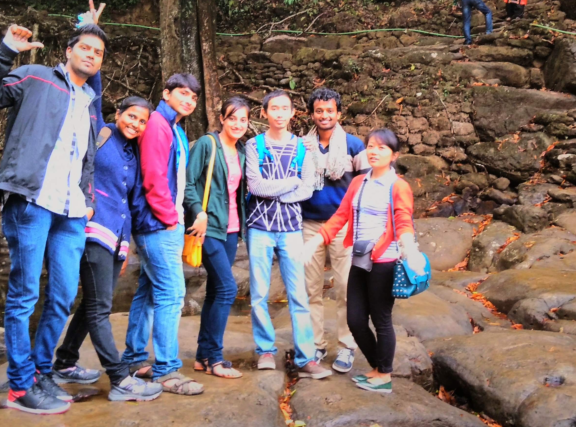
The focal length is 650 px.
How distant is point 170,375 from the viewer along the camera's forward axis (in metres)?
3.66

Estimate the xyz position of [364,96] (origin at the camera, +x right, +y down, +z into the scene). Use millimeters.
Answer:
(1275, -1949, 10769)

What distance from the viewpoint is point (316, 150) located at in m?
4.10

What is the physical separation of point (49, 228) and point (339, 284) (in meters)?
1.92

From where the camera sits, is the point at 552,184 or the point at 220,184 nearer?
the point at 220,184

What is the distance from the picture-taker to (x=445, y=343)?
485 centimetres

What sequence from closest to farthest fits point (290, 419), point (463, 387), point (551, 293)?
point (290, 419) → point (463, 387) → point (551, 293)

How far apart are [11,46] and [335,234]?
2.11 meters

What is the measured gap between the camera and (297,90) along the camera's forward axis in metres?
11.7

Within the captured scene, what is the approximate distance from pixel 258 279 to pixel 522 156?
20.3 feet

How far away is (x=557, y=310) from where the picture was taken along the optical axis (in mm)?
5416

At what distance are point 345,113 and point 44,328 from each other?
26.3ft

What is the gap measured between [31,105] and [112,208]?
684 mm

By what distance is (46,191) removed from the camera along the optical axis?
10.0 ft

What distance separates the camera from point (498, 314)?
588cm

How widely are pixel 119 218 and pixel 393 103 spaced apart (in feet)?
24.5

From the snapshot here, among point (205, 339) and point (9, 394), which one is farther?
point (205, 339)

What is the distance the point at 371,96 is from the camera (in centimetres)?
1070

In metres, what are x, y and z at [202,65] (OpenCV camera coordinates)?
(-1.36, -2.36, 10.31)

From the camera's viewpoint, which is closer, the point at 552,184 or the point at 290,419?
the point at 290,419

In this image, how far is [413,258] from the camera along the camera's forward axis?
365cm

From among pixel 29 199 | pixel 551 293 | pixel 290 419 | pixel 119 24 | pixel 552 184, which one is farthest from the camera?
pixel 119 24

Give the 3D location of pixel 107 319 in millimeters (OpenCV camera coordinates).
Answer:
(-935, 544, 3451)
